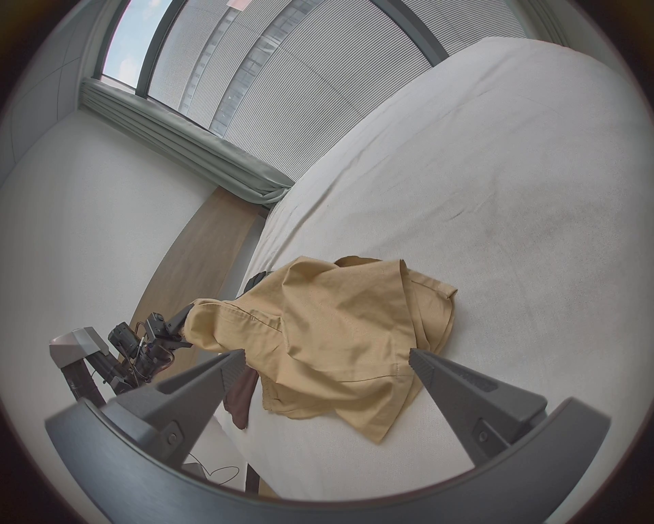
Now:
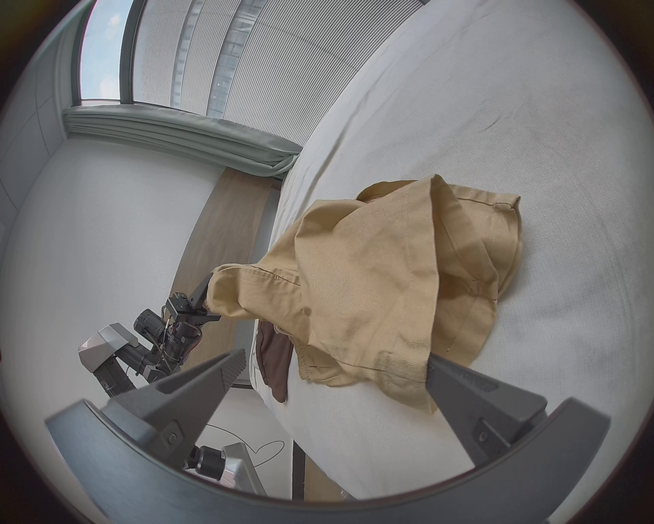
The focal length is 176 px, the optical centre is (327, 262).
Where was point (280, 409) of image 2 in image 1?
[239, 435]
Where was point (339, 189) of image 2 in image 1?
[319, 240]
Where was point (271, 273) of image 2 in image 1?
[249, 314]
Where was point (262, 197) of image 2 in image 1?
[247, 222]
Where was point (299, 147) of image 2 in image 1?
[291, 182]
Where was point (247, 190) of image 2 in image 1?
[234, 213]
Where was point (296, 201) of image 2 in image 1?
[279, 236]
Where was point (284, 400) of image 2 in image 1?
[244, 427]
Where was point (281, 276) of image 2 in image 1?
[257, 317]
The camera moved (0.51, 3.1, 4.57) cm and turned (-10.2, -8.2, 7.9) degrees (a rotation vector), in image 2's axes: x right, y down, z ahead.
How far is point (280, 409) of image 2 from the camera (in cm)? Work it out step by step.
Match in image 1: (239, 435)
Lens distortion: too large to triangulate
Depth by eye ≈ 39.3 cm
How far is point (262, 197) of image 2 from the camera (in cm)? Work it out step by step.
Match in image 1: (247, 222)
Lens distortion: small
Without the rotation = (247, 222) rotated by (10.2, 8.2, -7.9) degrees = (266, 201)
Parallax in x = 266 - 262 = 4 px, too small to triangulate
Depth by eye ≈ 120.8 cm
